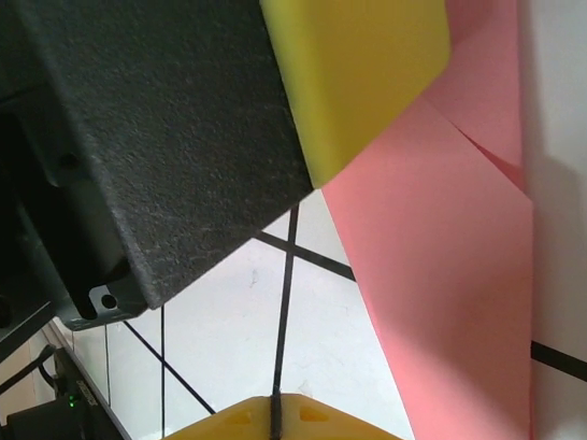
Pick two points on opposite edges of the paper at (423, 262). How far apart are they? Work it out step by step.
Physical size ≈ 4.9 cm
Opposite edges: (352, 268), (532, 254)
Size in the image = √((532 - 352)² + (268 - 254)²) = 181 px
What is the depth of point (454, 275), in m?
0.105
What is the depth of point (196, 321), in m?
0.214
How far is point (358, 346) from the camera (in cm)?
13.3
